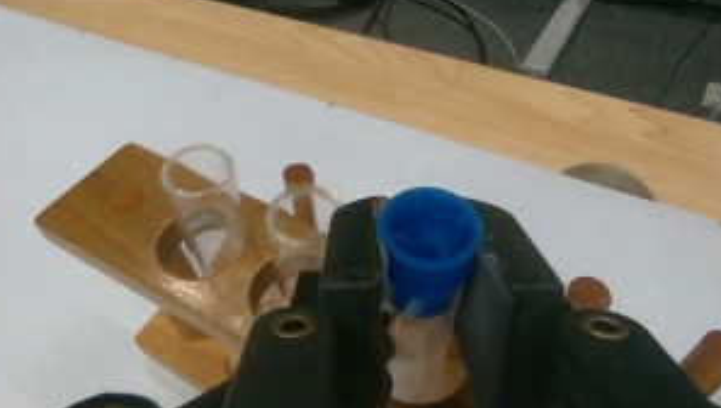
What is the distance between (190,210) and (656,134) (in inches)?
11.03

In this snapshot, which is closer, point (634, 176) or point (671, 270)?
point (671, 270)

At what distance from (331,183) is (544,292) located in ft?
0.63

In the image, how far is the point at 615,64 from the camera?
1350 mm

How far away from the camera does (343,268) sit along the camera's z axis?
7.8 centimetres

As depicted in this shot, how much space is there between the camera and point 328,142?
0.28 metres

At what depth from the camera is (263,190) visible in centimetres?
25.8

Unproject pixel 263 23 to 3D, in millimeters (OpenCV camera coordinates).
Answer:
(-73, -136, 402)

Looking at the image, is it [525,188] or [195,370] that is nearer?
[195,370]

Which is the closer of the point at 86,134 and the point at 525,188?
the point at 525,188

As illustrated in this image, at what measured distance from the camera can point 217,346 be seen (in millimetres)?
189

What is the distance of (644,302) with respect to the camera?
0.683 ft

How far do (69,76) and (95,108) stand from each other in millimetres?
43

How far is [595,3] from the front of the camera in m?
1.54

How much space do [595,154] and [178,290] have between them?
0.808ft

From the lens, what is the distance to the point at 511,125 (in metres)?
0.31

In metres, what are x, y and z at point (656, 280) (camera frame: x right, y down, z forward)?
(0.122, 0.032, 0.215)
